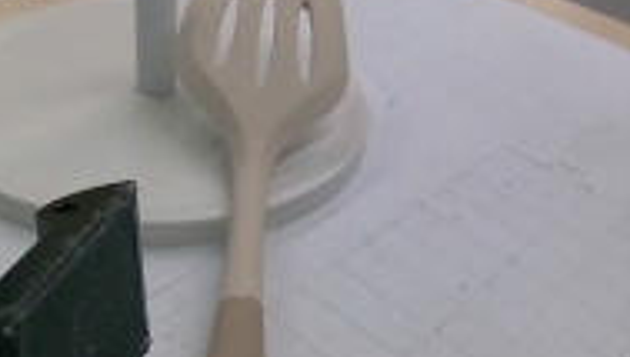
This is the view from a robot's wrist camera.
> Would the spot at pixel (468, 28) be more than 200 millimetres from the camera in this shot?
yes
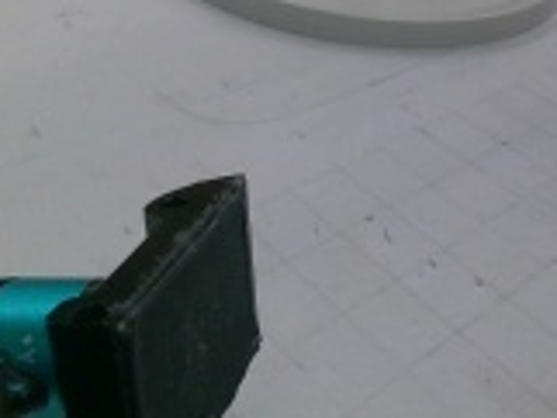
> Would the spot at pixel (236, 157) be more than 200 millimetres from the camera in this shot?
yes
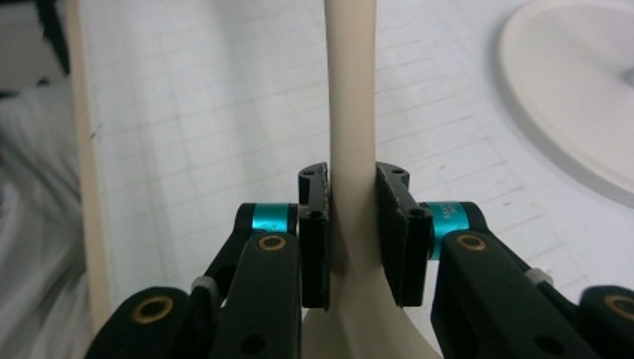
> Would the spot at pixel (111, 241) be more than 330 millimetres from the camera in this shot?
no
